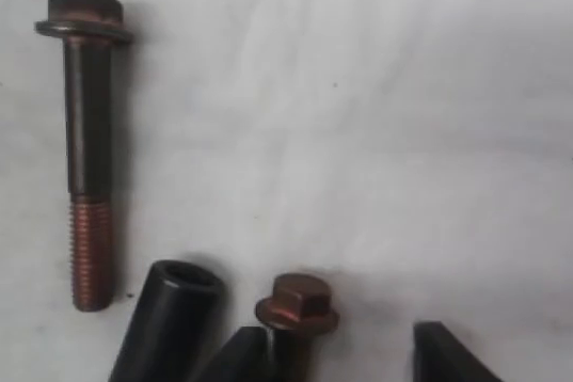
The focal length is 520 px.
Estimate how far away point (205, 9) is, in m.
0.126
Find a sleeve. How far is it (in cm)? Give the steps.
Location: (165, 338)
Edge pixels: (128, 327), (198, 353)
Size in the image = sqrt((198 - 128)^2 + (353 - 327)^2) = 75 px
Real size: about 1.7 cm
Depth = focal length * real size / size in the image = 520 * 1.7 / 75 = 11.8 cm
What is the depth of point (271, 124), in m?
0.128
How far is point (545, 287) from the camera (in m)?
0.129
